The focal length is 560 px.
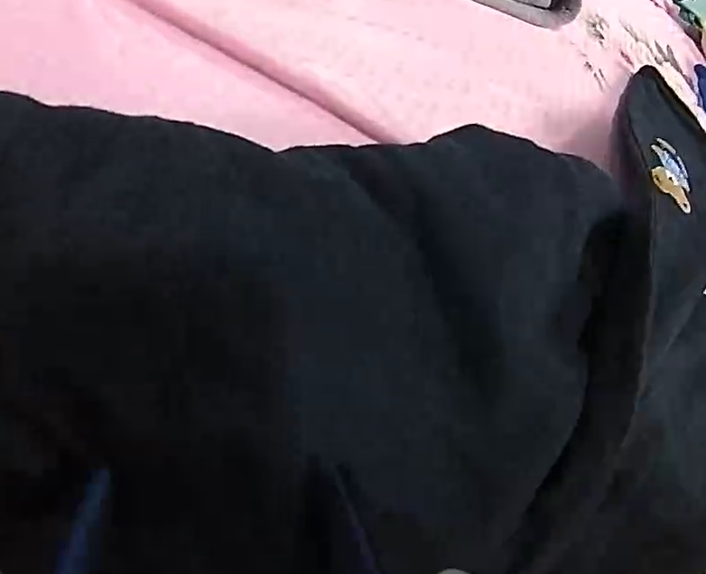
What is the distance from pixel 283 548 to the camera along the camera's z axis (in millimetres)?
107

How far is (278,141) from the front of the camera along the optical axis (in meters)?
0.209

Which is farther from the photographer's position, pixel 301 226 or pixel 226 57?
pixel 226 57

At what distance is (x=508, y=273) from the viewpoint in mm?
173

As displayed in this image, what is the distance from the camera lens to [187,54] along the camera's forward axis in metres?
0.211

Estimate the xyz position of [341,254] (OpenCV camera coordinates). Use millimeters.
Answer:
(-3, -8, 143)

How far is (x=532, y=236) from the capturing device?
18.7cm

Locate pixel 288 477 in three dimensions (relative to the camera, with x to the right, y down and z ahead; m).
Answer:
(-0.013, 0.040, 0.111)

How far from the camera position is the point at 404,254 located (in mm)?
160

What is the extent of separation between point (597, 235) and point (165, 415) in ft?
0.599

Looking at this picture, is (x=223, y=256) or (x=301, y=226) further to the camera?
(x=301, y=226)

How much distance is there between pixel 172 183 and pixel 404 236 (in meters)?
0.071

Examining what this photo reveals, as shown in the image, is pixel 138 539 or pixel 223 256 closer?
pixel 138 539

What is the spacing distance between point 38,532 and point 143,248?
61 mm

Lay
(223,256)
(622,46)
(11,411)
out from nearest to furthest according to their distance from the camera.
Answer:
1. (11,411)
2. (223,256)
3. (622,46)

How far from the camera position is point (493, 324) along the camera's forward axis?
0.162 meters

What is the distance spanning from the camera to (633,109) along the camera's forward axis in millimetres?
381

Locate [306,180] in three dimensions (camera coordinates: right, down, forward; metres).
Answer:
(-0.012, -0.029, 0.151)

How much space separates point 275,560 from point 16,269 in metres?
0.082

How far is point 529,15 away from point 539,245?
0.285 m

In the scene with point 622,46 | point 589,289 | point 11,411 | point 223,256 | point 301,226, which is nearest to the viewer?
point 11,411

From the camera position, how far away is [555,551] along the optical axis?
160 mm

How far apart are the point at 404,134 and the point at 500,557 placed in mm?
175
